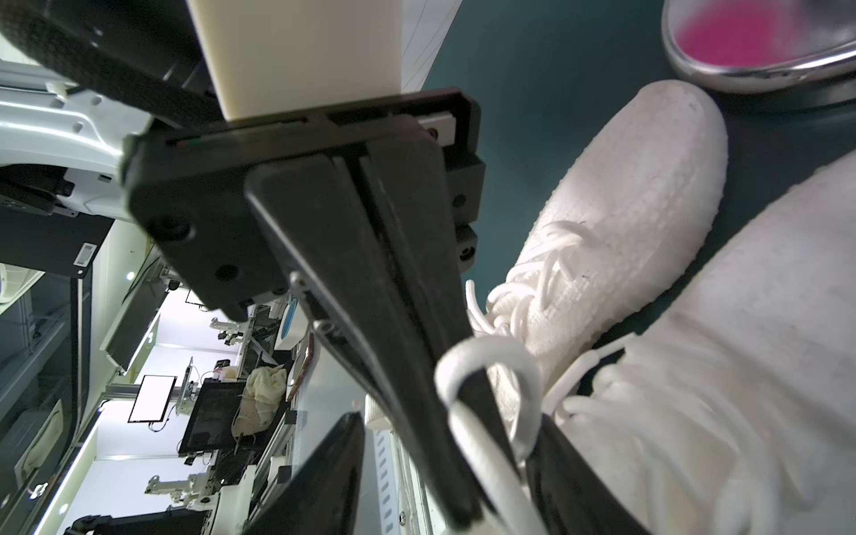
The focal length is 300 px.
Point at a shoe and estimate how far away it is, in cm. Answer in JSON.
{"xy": [622, 225], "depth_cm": 14.9}
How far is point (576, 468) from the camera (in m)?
0.071
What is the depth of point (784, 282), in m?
0.099
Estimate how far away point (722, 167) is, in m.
0.141
